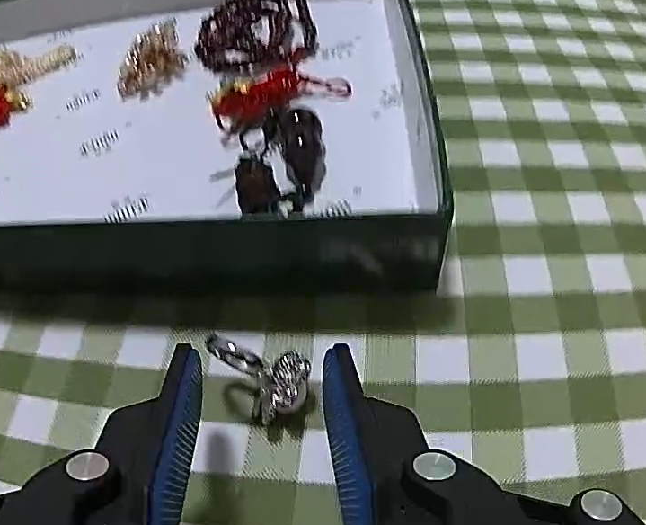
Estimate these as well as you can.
<question>Depth of the green tray at (100,260) from the viewer in metres? Answer in JSON.</question>
<answer>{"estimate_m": 0.155}</answer>
<question>How far into the scene is the spot at pixel (238,355), counting from the camera in metres? Answer in JSON.</question>
<answer>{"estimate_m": 0.146}</answer>
<question>Can you tell how far the spot at pixel (88,458) is from the camera in metres? Answer in JSON.</question>
<answer>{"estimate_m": 0.077}</answer>
<question>Next: the spot at pixel (563,347) or the spot at pixel (589,482), which is closer to the camera? Answer in JSON.</question>
<answer>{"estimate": "spot at pixel (589,482)"}</answer>
